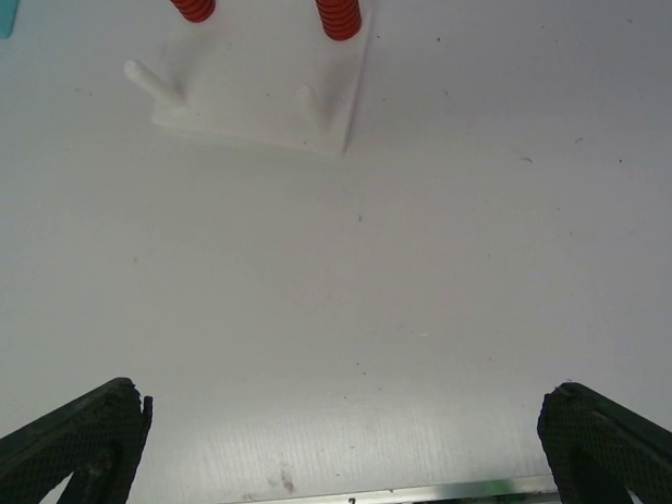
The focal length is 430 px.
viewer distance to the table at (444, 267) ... 32.1 cm
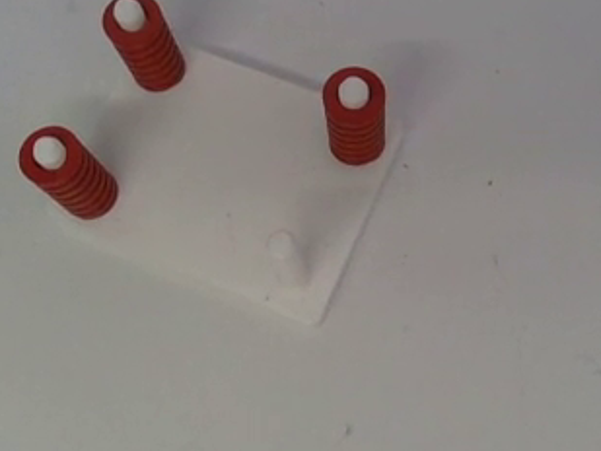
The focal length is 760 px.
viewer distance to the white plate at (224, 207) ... 41.6 cm
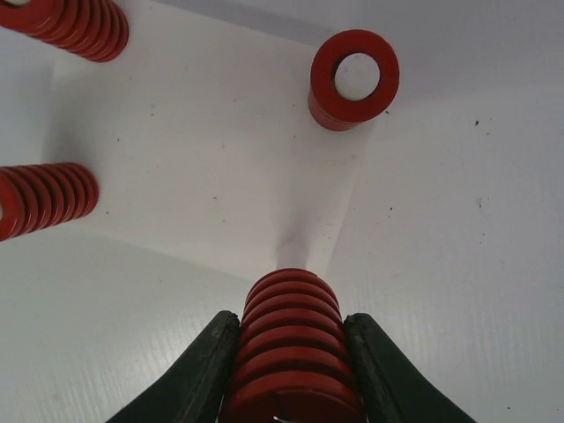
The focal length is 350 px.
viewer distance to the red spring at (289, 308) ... 9.1 cm
